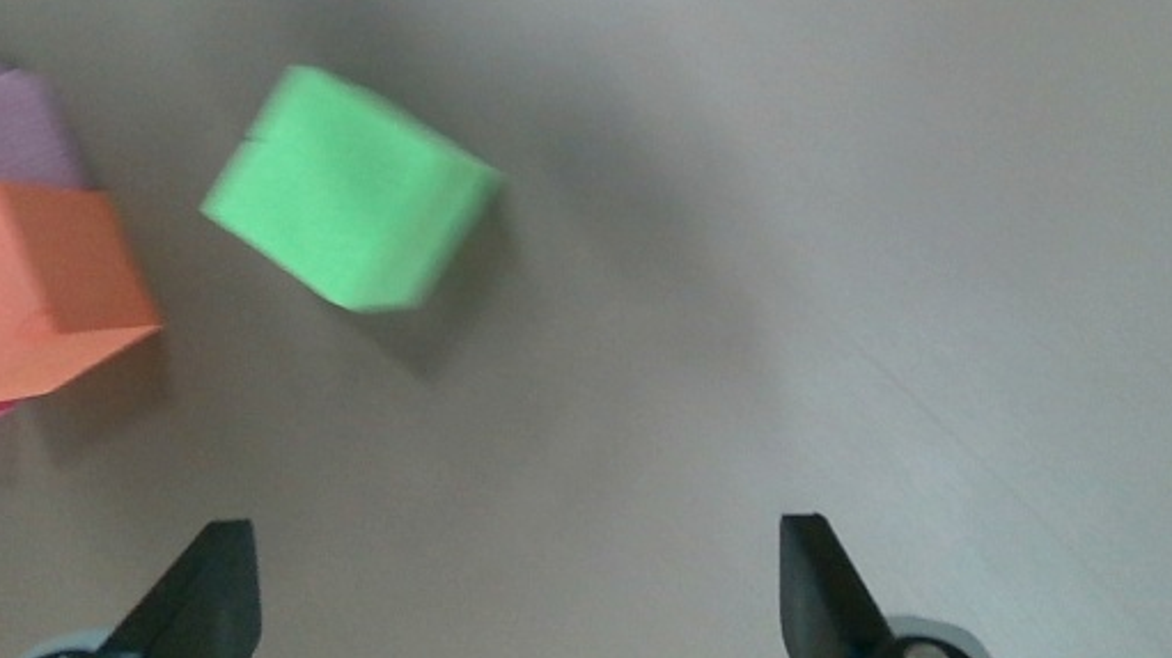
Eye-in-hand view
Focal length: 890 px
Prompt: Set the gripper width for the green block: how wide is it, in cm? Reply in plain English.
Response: Around 6.4 centimeters across.

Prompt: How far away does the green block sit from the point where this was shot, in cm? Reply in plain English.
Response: About 28.8 centimeters.

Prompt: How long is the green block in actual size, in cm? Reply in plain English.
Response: Probably 9.0 centimeters.

